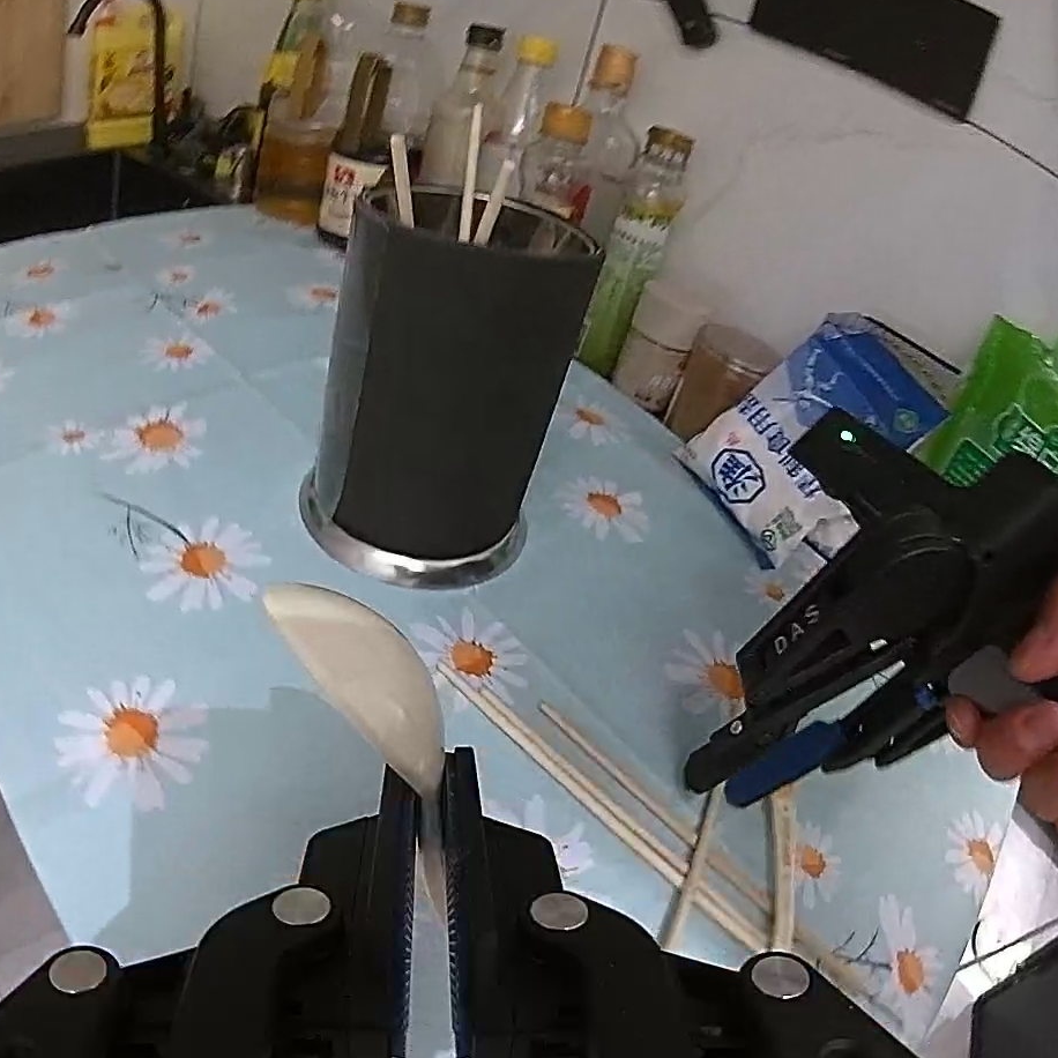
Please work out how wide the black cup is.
0.100 m
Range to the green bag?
0.305 m
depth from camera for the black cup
0.260 m
